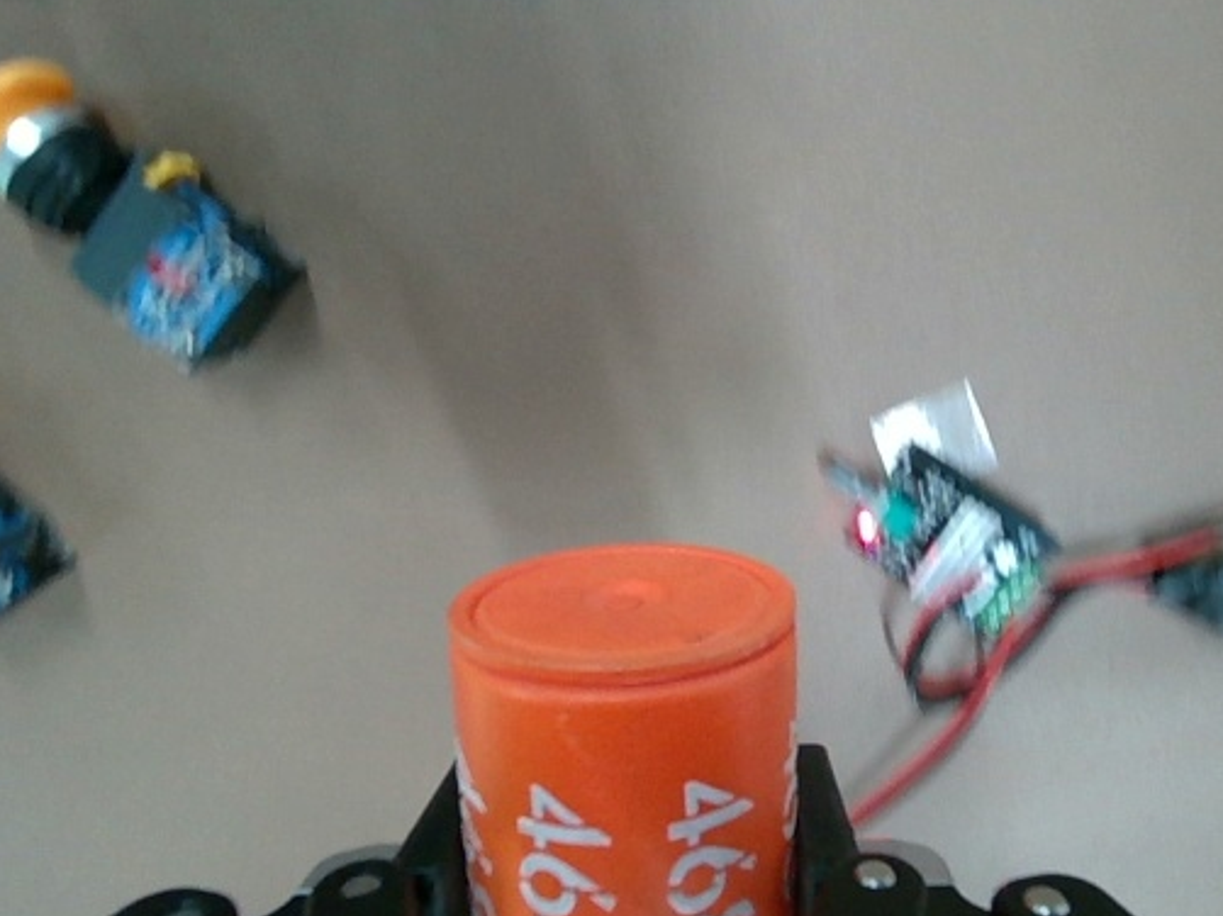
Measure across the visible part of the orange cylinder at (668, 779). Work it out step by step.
Actual span ≈ 4.1 cm
Opposite edges: (461, 779), (793, 779)
Span in the image = 793 - 461 = 332 px
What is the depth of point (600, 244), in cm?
25.6
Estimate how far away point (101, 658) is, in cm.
28.9
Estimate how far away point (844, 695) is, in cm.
28.4
